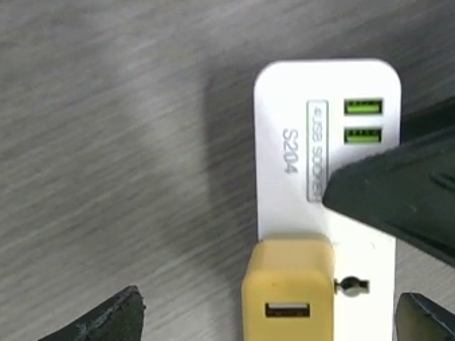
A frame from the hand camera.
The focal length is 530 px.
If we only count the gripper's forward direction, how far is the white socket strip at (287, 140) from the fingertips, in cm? Approximately 5.7 centimetres.
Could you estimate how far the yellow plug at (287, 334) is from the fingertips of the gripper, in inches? Looks like 0.4 inches.
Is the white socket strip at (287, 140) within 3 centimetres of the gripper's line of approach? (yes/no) Yes
